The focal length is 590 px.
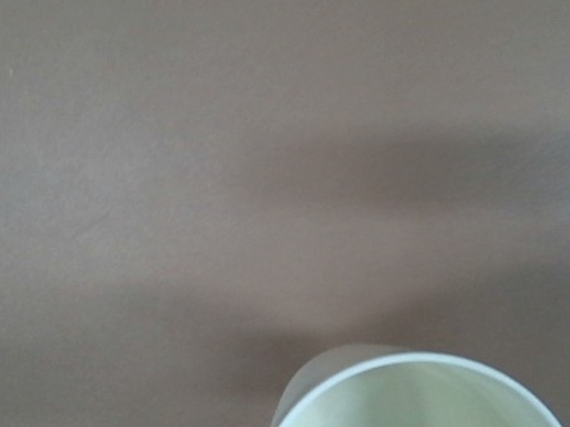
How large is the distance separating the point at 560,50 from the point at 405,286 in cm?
11.9

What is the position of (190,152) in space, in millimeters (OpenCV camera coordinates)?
(-40, -25, 257)

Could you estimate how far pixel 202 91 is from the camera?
0.838 ft

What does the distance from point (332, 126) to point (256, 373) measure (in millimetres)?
113

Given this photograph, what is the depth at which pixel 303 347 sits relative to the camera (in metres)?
0.26

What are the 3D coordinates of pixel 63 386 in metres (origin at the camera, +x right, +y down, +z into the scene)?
(-0.100, 0.079, 0.262)

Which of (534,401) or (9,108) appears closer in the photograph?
(534,401)

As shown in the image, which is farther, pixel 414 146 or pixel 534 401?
pixel 414 146

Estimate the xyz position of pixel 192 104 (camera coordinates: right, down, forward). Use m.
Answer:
(-0.039, -0.046, 0.256)

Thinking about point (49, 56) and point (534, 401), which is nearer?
point (534, 401)

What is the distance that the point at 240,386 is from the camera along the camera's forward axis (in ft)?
0.85

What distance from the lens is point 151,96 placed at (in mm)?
256

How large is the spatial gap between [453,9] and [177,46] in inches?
4.60

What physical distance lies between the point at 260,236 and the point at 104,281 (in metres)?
0.07

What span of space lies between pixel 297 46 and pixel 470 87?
7.5 cm

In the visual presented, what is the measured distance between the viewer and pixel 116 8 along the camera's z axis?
0.836ft

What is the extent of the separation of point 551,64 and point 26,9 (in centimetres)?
22.2

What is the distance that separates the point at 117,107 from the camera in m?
0.26

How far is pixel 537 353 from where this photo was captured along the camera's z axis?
0.843 feet

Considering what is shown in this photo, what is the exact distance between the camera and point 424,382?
199 mm

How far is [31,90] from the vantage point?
25.7cm
